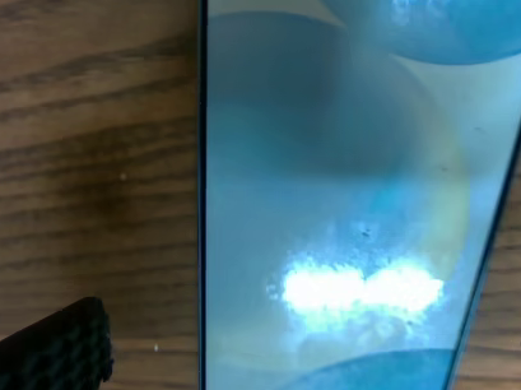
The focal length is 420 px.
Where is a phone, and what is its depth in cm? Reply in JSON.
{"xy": [376, 45], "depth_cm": 8.8}
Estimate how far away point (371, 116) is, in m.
0.094
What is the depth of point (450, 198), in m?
0.101
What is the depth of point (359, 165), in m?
0.098
